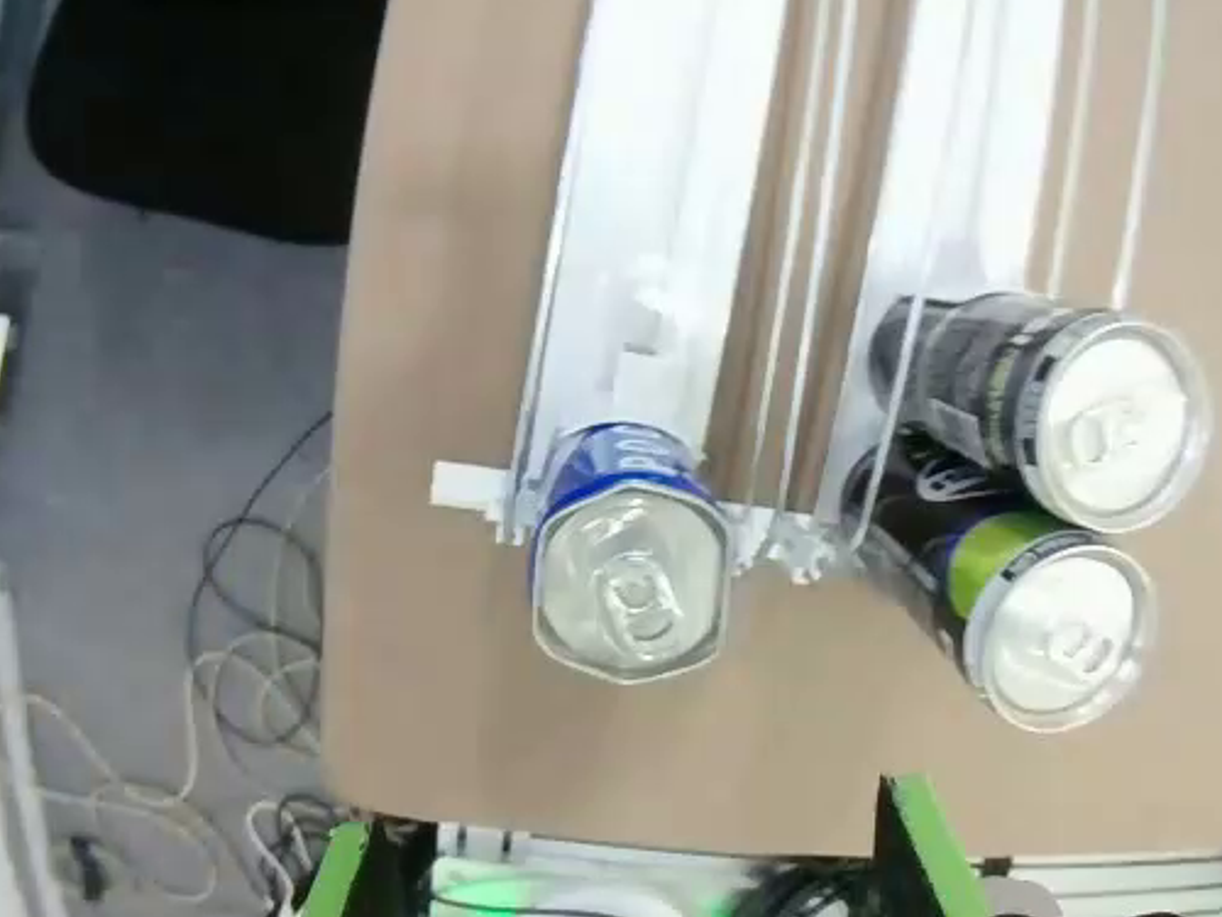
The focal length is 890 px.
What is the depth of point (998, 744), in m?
0.40
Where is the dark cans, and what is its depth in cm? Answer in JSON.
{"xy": [1049, 624], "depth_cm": 21.2}
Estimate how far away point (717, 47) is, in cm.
29.6
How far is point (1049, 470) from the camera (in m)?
0.20
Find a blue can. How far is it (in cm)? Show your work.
Pixel: (629, 573)
Opposite edges: (529, 552), (729, 552)
Size in pixels = 729 - 529 = 200 px
Physical size ≈ 4.7 cm
Distance = focal length · physical size / size in pixels = 890 · 4.7 / 200 = 20.9 cm
